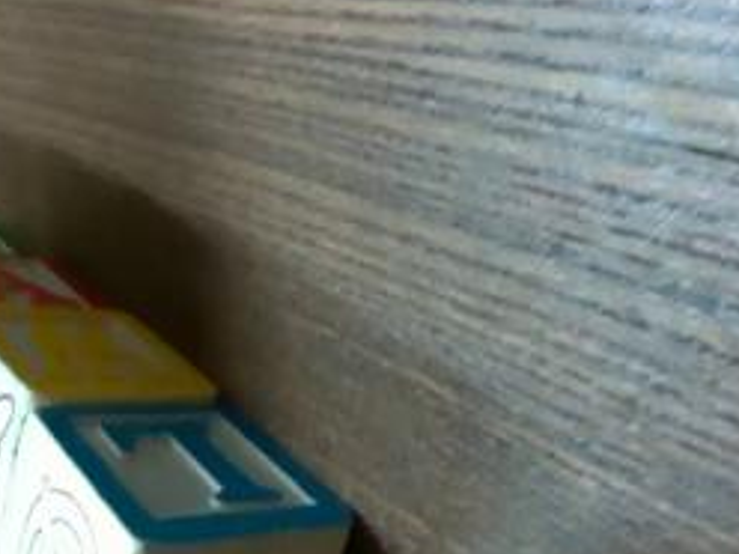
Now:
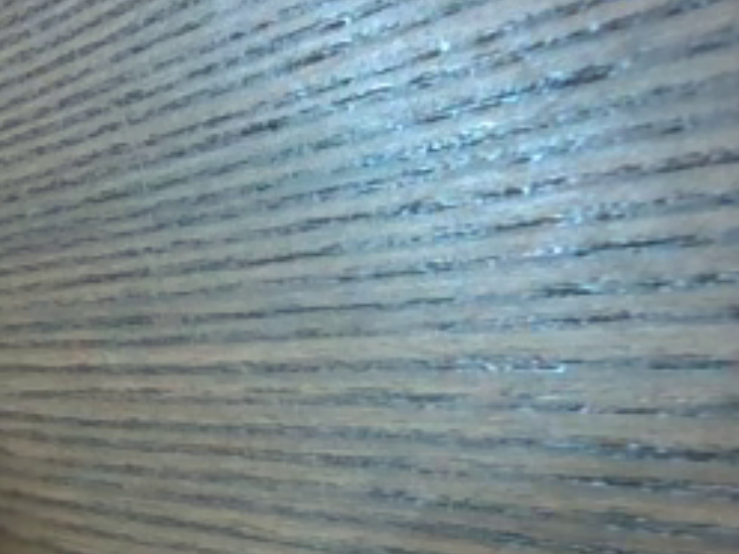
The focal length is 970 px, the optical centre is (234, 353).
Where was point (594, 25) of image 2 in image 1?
out of view
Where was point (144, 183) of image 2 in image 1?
out of view
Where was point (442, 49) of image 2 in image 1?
out of view
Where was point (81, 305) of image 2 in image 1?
out of view
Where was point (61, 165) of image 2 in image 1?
out of view
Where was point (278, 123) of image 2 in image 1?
out of view
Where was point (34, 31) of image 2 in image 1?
out of view
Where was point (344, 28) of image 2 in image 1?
out of view
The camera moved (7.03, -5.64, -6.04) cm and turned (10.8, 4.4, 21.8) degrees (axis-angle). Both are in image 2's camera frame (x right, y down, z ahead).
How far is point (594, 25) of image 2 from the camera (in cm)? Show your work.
Same point in image 1: out of view, so can't triangulate
Depth ≈ 6.4 cm
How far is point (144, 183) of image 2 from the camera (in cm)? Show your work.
Same point in image 1: out of view, so can't triangulate
Depth ≈ 10.0 cm
